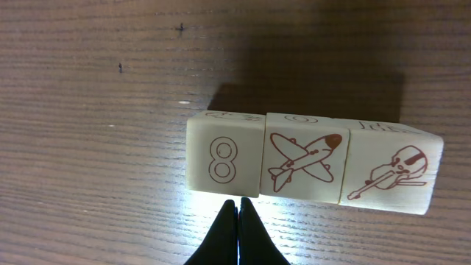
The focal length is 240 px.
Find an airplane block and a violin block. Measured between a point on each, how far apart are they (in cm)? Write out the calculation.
Airplane block: at (306, 139), depth ≈ 8.7 cm
Violin block: at (394, 151), depth ≈ 8.3 cm
Gap across the image ≈ 3.0 cm
Depth gap = 8.7 - 8.3 = 0.4 cm
Distance = sqrt(gap across the image^2 + depth gap^2) = sqrt(3.0^2 + 0.4^2) = 3.0 cm
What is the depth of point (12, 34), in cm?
13.0
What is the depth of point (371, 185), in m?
0.086
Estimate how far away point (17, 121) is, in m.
0.140
